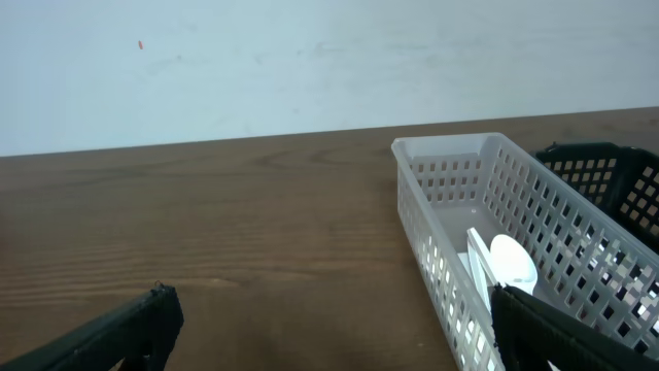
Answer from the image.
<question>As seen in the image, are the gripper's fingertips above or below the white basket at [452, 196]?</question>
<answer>Below.</answer>
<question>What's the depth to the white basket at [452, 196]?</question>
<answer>Around 40.5 centimetres.</answer>
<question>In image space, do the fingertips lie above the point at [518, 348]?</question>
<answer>Yes.</answer>
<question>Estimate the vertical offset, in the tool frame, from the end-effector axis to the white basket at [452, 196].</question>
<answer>11.8 centimetres down.</answer>
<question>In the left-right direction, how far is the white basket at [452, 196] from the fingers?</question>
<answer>14.6 centimetres to the right.</answer>
